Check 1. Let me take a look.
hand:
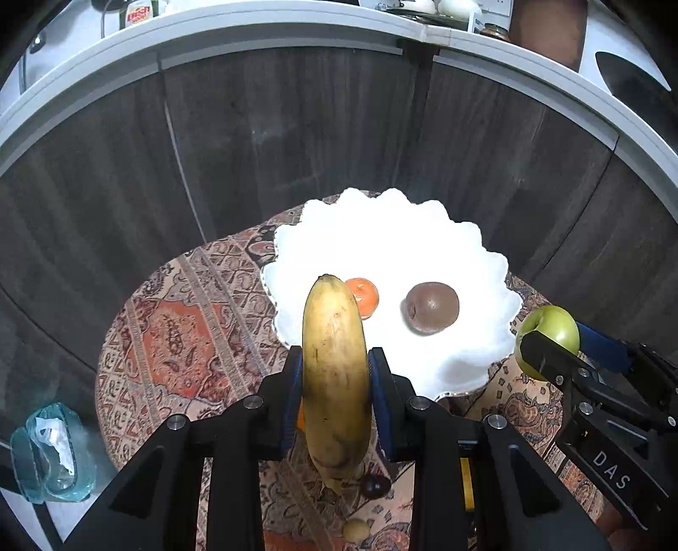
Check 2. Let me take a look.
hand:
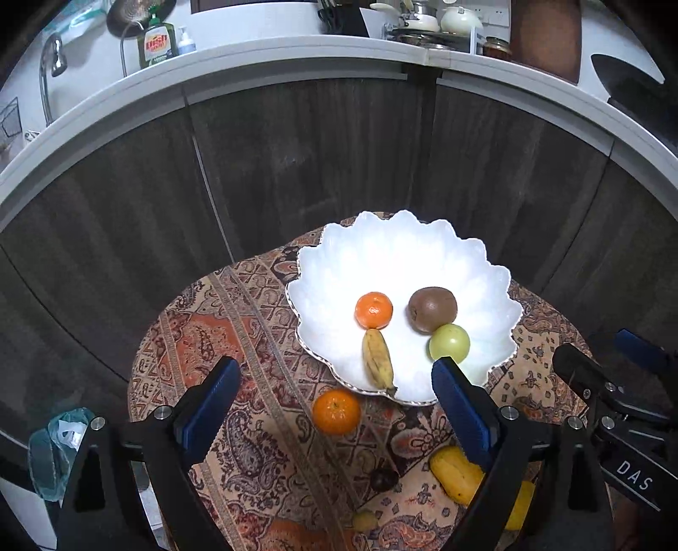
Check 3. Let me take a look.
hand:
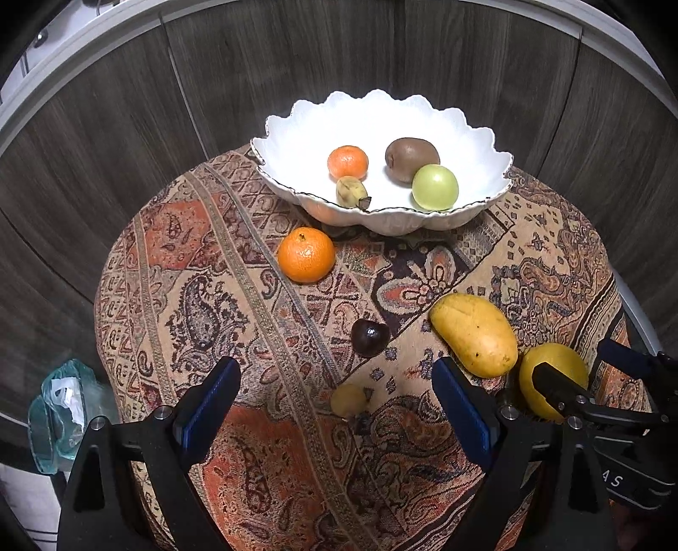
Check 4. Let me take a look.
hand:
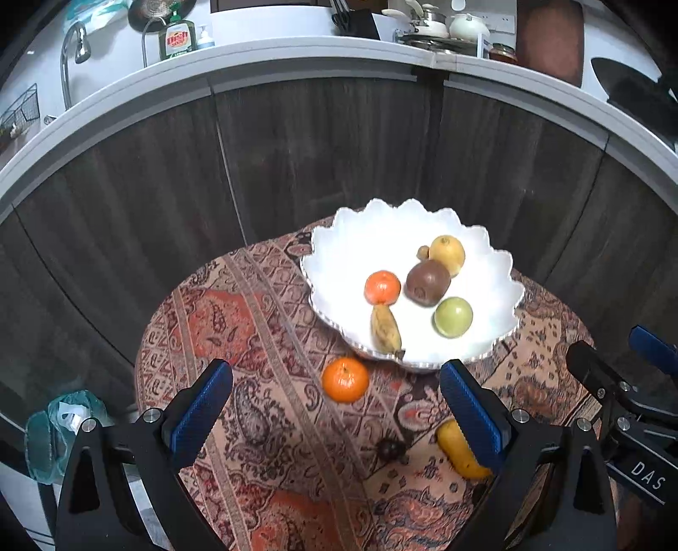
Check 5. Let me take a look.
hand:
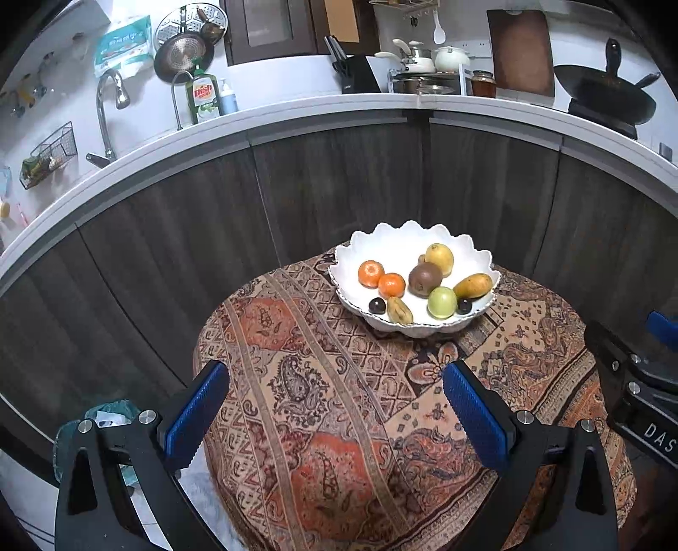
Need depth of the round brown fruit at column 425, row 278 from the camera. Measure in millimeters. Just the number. 407
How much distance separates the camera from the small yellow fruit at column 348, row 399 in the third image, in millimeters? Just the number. 155
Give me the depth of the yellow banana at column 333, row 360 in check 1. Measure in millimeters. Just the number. 101
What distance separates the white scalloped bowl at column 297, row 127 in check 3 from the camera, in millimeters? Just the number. 289
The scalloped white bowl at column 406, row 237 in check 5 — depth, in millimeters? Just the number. 515
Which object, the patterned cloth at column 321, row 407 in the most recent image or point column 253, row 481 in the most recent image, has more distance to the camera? patterned cloth at column 321, row 407 in the most recent image
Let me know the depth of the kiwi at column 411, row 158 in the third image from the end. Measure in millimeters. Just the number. 239
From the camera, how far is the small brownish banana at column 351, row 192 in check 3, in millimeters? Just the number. 194
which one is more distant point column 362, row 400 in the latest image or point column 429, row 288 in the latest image point column 429, row 288 in the latest image
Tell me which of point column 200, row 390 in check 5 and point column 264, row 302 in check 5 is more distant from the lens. point column 264, row 302 in check 5
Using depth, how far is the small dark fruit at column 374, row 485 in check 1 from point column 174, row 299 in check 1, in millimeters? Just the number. 313
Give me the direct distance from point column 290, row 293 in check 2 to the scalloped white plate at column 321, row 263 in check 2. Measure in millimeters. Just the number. 78
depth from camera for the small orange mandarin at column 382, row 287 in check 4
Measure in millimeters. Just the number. 316
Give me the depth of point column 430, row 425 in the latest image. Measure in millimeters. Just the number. 266
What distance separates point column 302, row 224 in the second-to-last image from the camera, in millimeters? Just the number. 522
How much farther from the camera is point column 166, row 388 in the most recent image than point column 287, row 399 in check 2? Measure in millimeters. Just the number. 345
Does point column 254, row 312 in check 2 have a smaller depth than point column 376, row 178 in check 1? Yes
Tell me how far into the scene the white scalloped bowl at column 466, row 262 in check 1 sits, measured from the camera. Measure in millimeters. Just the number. 314
